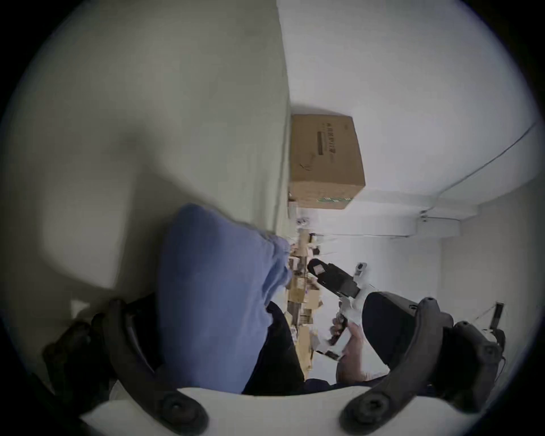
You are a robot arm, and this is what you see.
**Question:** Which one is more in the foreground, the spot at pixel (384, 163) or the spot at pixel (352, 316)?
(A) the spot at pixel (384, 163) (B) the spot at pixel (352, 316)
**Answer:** B

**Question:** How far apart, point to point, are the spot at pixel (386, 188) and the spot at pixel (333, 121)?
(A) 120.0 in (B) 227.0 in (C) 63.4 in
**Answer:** C

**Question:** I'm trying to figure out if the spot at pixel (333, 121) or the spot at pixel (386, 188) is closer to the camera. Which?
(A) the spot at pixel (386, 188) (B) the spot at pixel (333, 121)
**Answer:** B

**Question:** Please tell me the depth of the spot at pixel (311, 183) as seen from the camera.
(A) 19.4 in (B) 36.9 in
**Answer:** B

